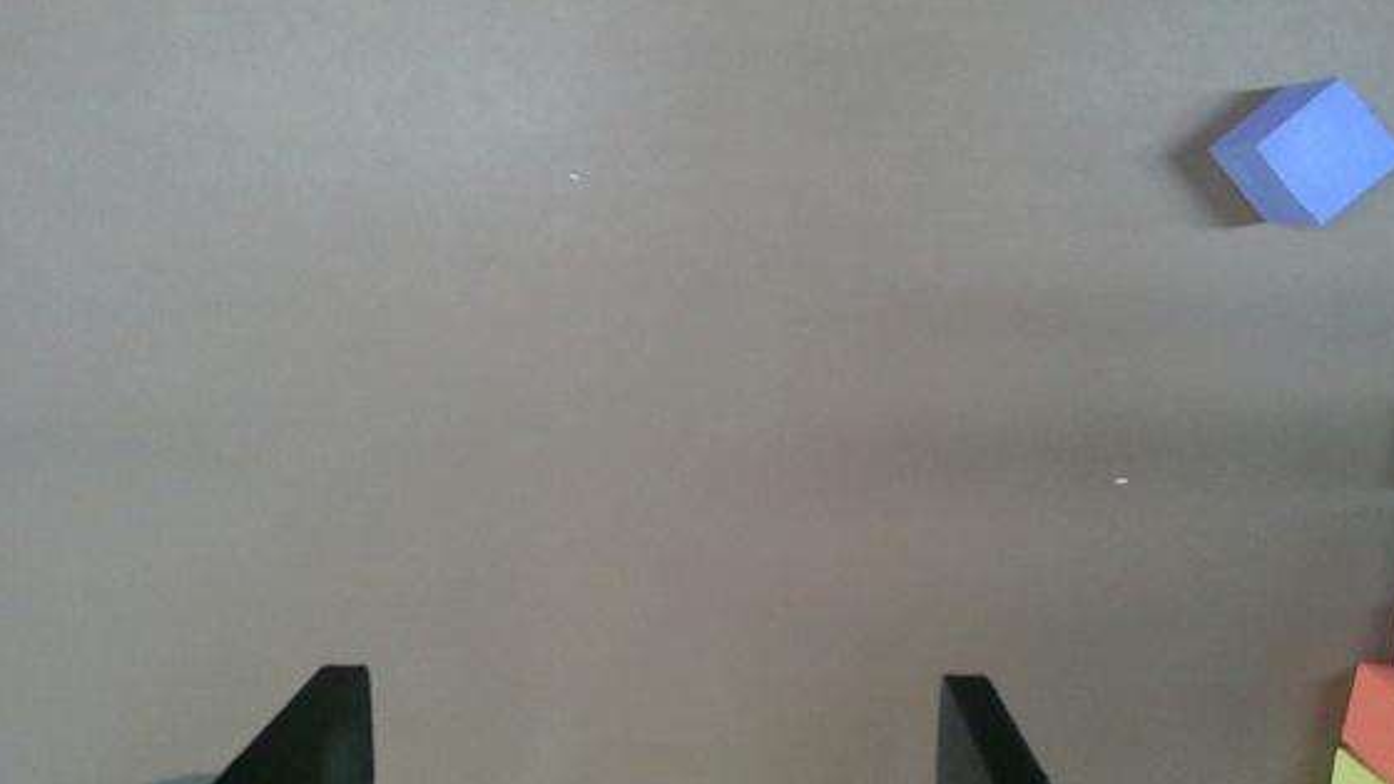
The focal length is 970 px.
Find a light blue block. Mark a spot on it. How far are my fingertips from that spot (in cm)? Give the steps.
Where the fingertips would meet: at (656, 723), depth ≈ 16.4 cm
Light blue block: at (1315, 148), depth ≈ 54.1 cm
Ahead = object depth - fingertip depth = 54.1 - 16.4 = 37.7 cm
Right of the fingertips ≈ 34.9 cm
Down from the fingertips ≈ -18.2 cm
Distance = √(ahead² + right² + down²) = √(37.7² + 34.9² + (-18.2)²) = 54.5 cm
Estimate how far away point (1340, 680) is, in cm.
66.9
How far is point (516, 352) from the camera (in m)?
0.636
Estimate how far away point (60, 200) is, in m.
0.623
